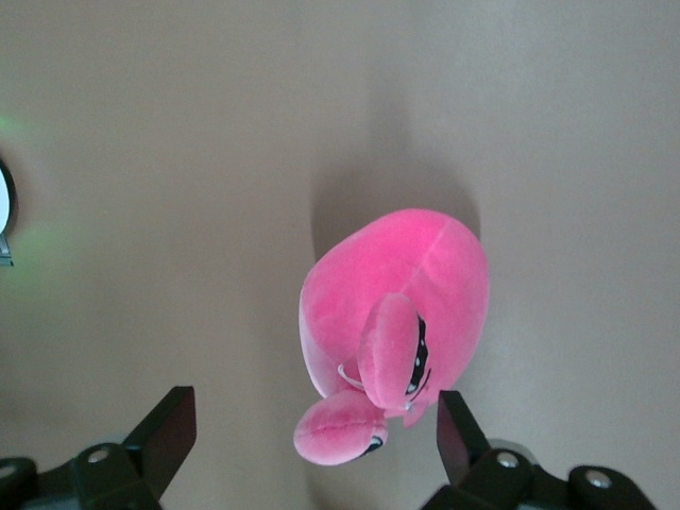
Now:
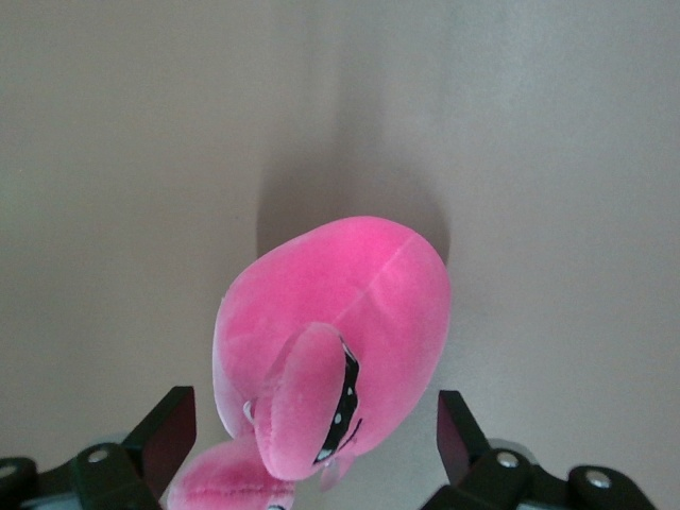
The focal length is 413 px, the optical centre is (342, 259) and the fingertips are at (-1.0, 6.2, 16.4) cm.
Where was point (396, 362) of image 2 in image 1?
[452, 322]
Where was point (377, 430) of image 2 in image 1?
[444, 378]
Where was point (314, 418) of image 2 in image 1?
[404, 358]
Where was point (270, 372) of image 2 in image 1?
[365, 330]
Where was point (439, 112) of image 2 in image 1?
[456, 112]
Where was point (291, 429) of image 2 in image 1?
[389, 366]
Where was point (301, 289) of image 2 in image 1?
[368, 273]
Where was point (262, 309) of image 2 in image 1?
[340, 293]
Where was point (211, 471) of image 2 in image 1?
[326, 413]
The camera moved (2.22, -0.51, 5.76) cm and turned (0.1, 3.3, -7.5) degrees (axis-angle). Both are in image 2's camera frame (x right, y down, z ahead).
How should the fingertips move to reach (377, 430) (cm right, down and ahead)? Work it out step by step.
In image 1: (444, 378)
Lens distortion: small
With the camera's turn undone = (444, 378) rotated by (-0.1, -3.3, 7.5) degrees = (403, 388)
Parallax in y = 388 - 430 = -42 px
Pixels from centre = 388 - 259 = 129 px
Depth = (focal length * move down - pixels from centre * move ahead) / parallax = (413 * (-0.51) - 129 * 5.76) / (-42) = (-210.63 - 743.04) / (-42) = -953.67 / (-42) = 22.7 cm
Right of the camera = (x - centre x) * depth / focal length = (377 - 342) * 22.7 / 413 = 1.9 cm
Down from the camera = (y - centre y) * depth / focal length = (430 - 259) * 22.7 / 413 = 9.4 cm
From the fingertips = (right, down, depth) - fingertips = (1.9, 9.4, 22.7) - (-1.0, 6.2, 16.4) = (2.9, 3.2, 6.3) cm
Would the fingertips close on that exact spot? no
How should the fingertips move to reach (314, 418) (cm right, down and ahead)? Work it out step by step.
In image 1: (404, 358)
Lens distortion: small
With the camera's turn undone = (404, 358) rotated by (-0.1, -3.3, 7.5) degrees = (367, 364)
Parallax in y = 364 - 418 = -54 px
Pixels from centre = 364 - 259 = 105 px
Depth = (focal length * move down - pixels from centre * move ahead) / parallax = (413 * (-0.51) - 105 * 5.76) / (-54) = (-210.63 - 604.8) / (-54) = -815.43 / (-54) = 15.1 cm
Right of the camera = (x - centre x) * depth / focal length = (314 - 342) * 15.1 / 413 = -1.0 cm
Down from the camera = (y - centre y) * depth / focal length = (418 - 259) * 15.1 / 413 = 5.8 cm
From the fingertips = (right, down, depth) - fingertips = (-1.0, 5.8, 15.1) - (-1.0, 6.2, 16.4) = (0.0, -0.4, -1.3) cm
Would the fingertips close on that exact spot? yes
